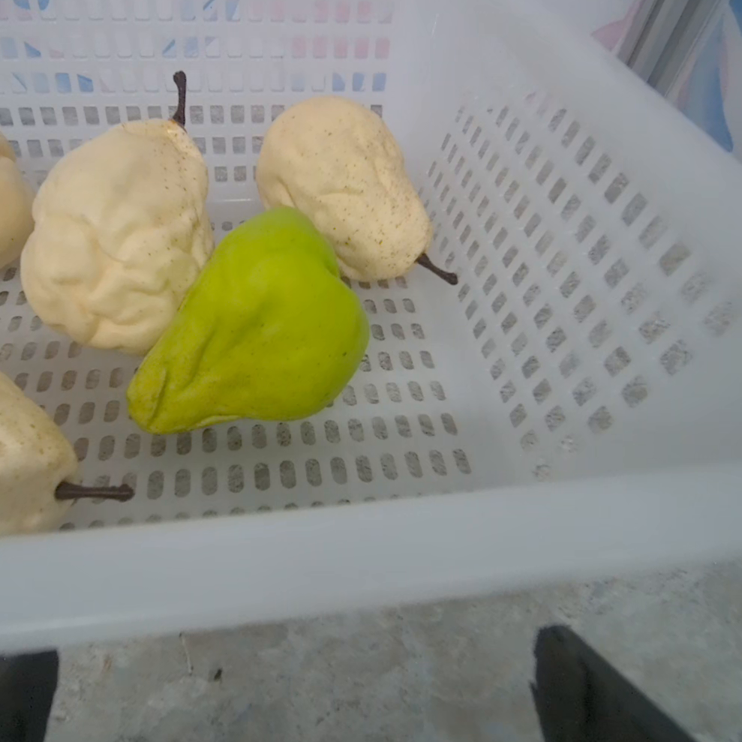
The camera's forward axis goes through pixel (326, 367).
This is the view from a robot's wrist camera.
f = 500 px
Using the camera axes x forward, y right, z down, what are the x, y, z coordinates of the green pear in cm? (16.8, -1.5, -0.5)
